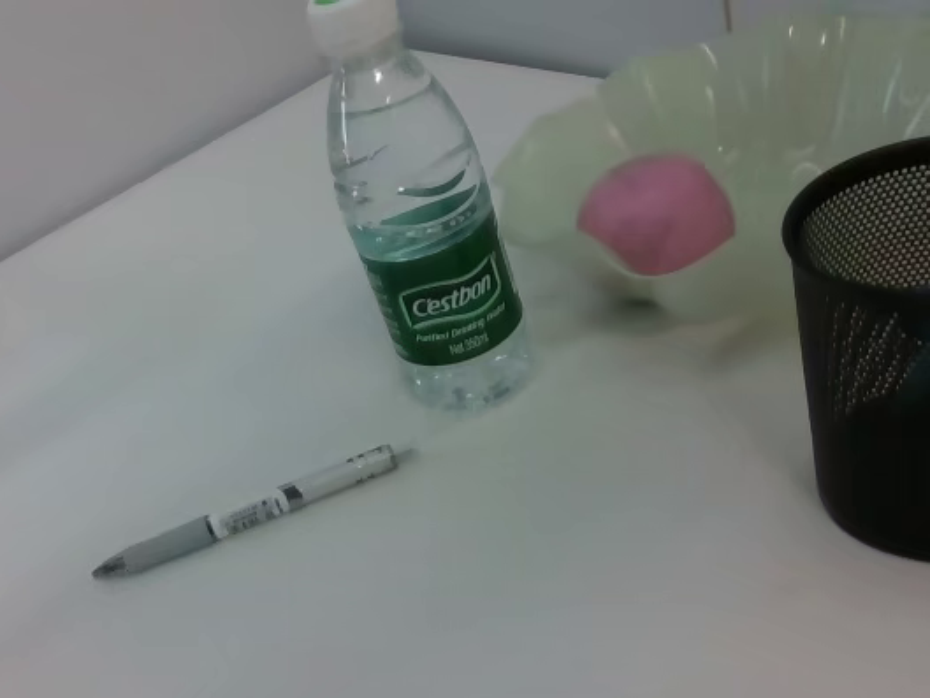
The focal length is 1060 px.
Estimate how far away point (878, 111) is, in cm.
50.3
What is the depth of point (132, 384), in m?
0.593
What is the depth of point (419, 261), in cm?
42.3
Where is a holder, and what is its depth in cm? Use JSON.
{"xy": [869, 354], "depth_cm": 29.8}
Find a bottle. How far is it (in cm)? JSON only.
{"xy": [429, 229], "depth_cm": 41.6}
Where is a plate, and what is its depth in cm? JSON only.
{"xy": [807, 123], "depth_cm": 53.4}
